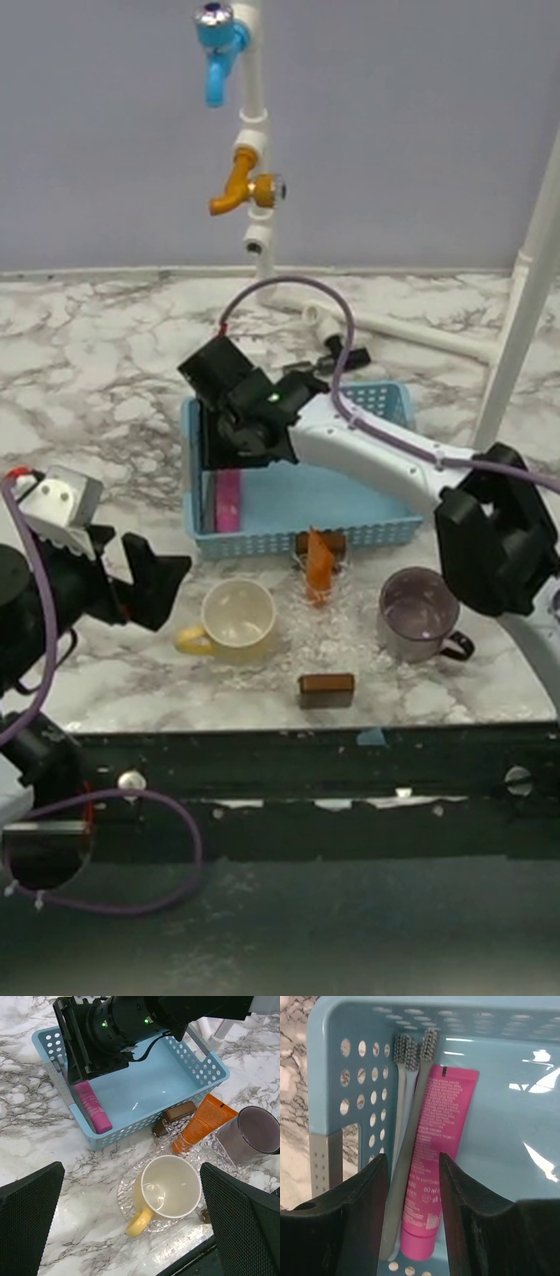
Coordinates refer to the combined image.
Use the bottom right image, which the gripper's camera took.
Along the gripper's pointing direction, the toothbrushes at [411, 1116] lies ahead of the fingertips by 36 millimetres.
